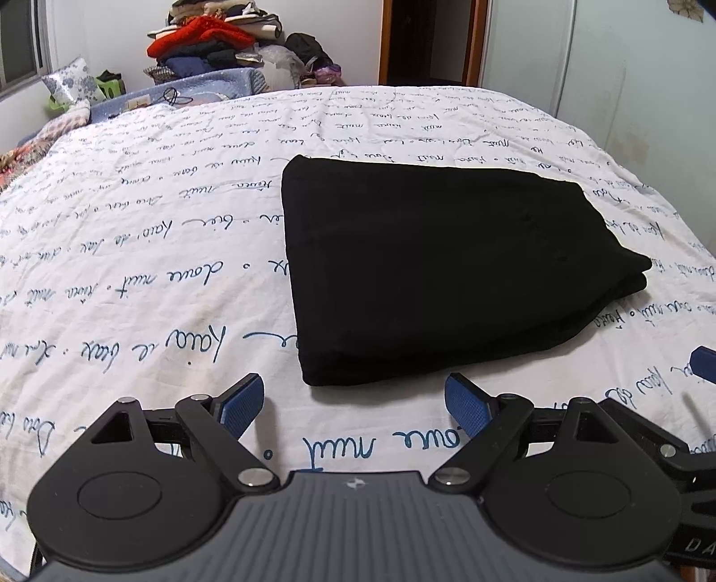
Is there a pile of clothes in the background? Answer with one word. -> Yes
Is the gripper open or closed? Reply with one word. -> Open
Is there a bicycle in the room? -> No, there isn't one.
How far back from the folded black pants located at 429,269 is the spot at 287,66 along the optical axis? Say it as you would aloud. -> one hundred sixty-seven centimetres
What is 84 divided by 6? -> It is 14.
which one is more distant the white bedsheet located at 134,250 or the spot at 303,468 -> the white bedsheet located at 134,250
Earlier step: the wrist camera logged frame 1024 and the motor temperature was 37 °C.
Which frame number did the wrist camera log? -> The wrist camera logged frame 1024.
Which object lies further away from the lens, the spot at 101,276 or the spot at 593,408? -> the spot at 101,276
What distance separates the spot at 464,289 from the camera? Say it as you would aloud. -> nineteen centimetres
